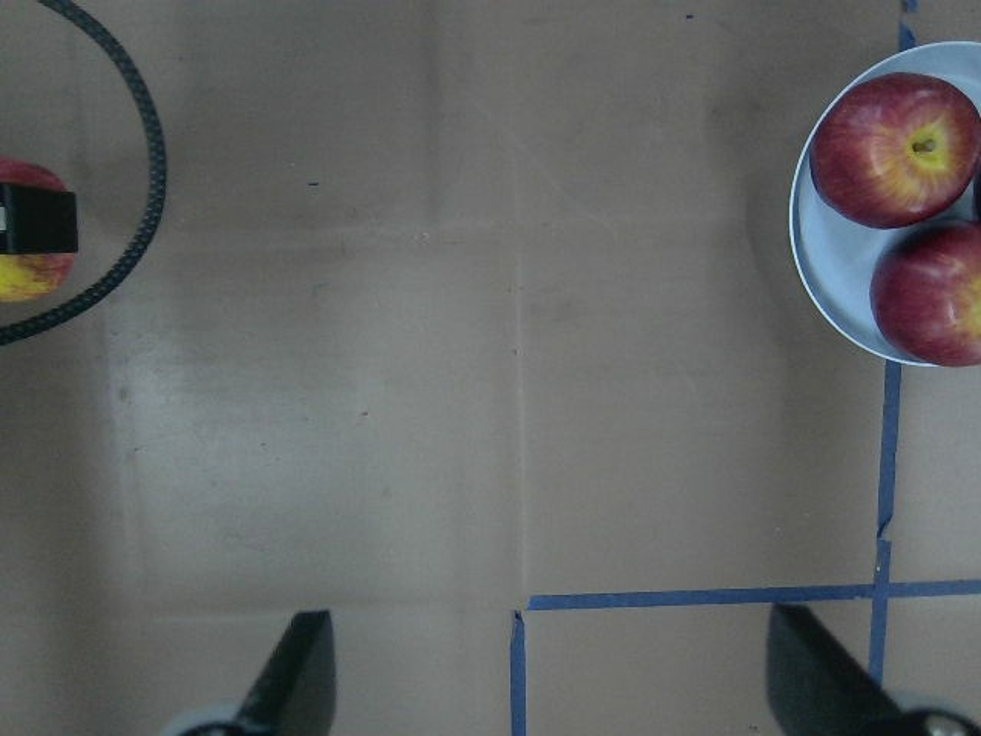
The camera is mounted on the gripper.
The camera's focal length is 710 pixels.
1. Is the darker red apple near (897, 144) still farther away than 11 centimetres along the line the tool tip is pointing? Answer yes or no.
yes
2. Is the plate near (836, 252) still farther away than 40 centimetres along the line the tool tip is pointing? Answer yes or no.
no
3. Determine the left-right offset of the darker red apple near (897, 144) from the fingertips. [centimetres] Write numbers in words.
right by nineteen centimetres
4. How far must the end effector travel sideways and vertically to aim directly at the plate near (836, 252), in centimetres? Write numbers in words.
right by nineteen centimetres, up by ten centimetres
